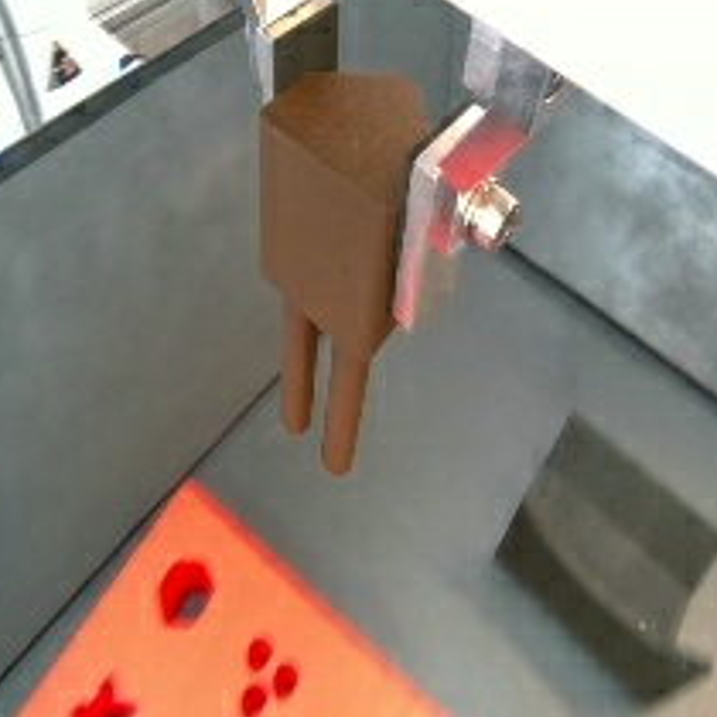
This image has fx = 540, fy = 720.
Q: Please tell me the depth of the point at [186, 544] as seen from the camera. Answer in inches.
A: The camera is 14.0in from the point at [186, 544].
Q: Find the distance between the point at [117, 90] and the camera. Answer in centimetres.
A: Roughly 39.8cm.
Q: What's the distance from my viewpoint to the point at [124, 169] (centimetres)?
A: The point at [124, 169] sits about 39.1cm away.
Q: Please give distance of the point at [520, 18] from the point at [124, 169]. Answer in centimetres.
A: They're about 38.1cm apart.
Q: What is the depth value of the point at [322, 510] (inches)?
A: 16.8in.
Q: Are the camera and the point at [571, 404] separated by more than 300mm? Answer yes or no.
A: Yes
